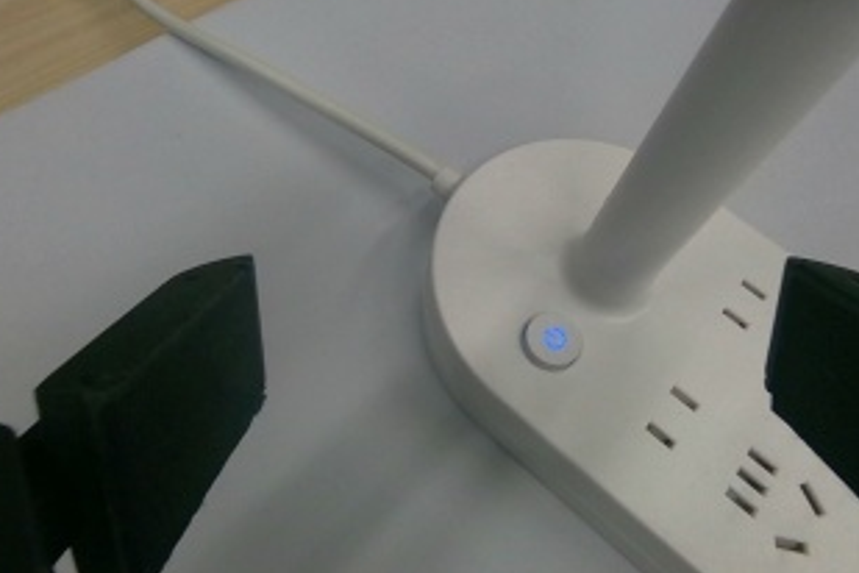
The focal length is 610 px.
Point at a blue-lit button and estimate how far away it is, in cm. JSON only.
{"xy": [551, 340], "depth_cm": 15.9}
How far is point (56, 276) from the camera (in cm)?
18.2
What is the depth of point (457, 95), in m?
0.24
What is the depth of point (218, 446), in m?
0.08
